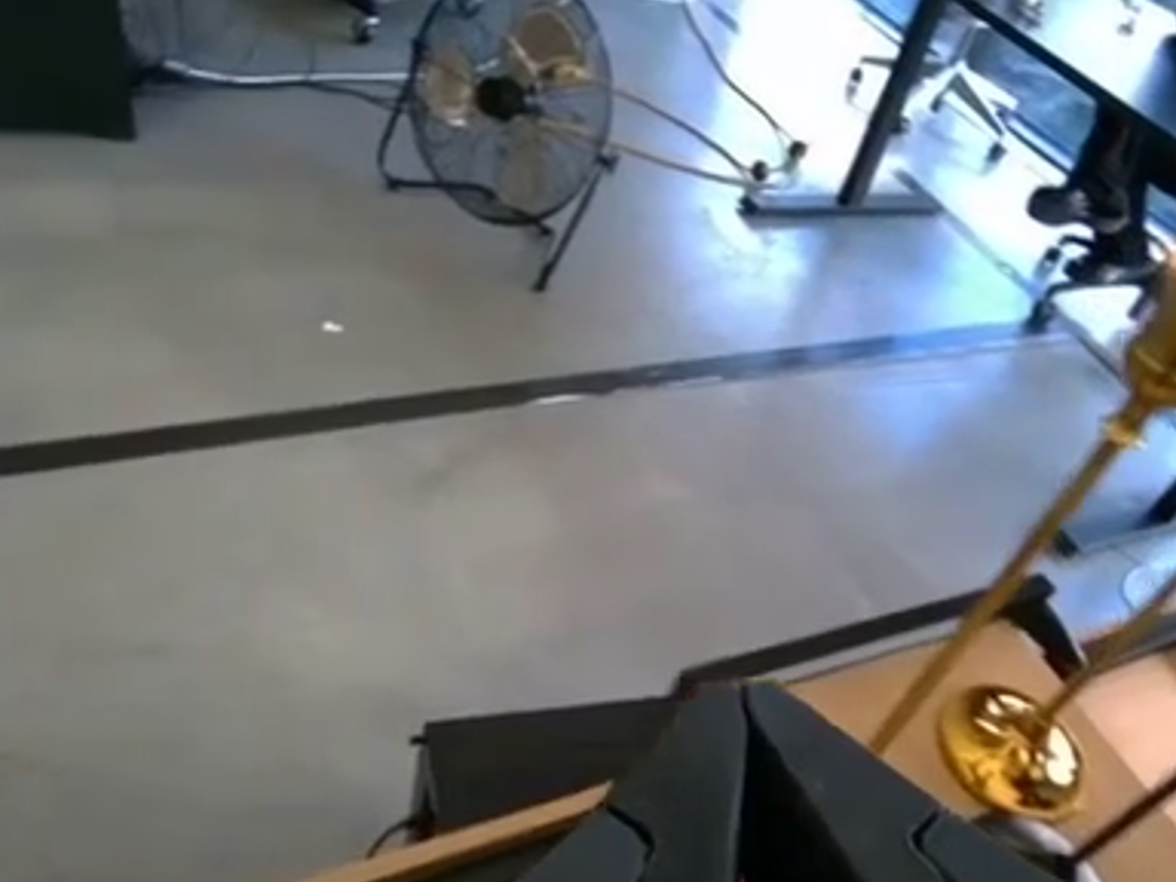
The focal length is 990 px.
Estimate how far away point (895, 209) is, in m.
3.113
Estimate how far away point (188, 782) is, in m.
1.326
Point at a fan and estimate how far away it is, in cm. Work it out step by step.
Position in the image: (503, 99)
Endpoints: (414, 62), (607, 170)
Size in the image = √((607 − 414)² + (170 − 62)²) = 221 px
Actual size ≈ 51.0 cm
Depth = focal length × actual size ÷ size in the image = 990 × 51.0 ÷ 221 = 228.5 cm
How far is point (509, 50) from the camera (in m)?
2.176
